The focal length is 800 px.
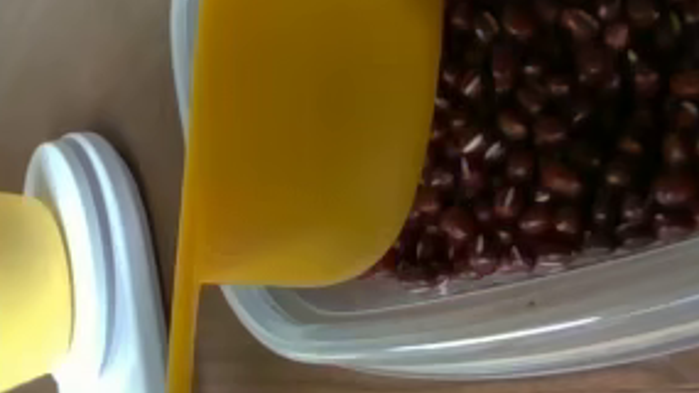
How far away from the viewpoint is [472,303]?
13.2cm

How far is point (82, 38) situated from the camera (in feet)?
1.598

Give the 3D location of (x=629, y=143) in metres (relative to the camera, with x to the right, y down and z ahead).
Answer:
(0.050, -0.010, 0.158)

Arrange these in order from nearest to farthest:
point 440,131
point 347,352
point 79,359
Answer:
point 347,352 < point 440,131 < point 79,359

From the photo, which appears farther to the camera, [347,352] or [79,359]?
[79,359]

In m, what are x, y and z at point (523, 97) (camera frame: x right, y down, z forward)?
(0.033, -0.020, 0.166)

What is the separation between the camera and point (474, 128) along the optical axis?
0.562ft

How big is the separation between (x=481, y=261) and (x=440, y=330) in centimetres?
4.4

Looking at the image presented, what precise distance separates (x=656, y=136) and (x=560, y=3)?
0.030m

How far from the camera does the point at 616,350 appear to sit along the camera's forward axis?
0.381ft

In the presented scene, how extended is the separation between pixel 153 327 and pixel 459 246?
0.807ft

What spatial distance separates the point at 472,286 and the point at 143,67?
279 mm

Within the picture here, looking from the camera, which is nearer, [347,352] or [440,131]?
[347,352]

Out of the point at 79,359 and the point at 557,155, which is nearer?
the point at 557,155

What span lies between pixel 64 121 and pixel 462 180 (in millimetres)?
416

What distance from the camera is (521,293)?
4.83 inches

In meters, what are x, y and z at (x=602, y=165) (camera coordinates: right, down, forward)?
(0.047, -0.006, 0.163)

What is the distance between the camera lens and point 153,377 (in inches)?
15.01

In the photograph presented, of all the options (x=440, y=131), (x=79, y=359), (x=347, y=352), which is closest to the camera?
(x=347, y=352)

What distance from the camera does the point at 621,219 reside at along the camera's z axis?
0.158 m

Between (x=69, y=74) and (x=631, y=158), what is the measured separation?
43.1 centimetres

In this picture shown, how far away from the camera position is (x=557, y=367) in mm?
126

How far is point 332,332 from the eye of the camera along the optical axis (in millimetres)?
159
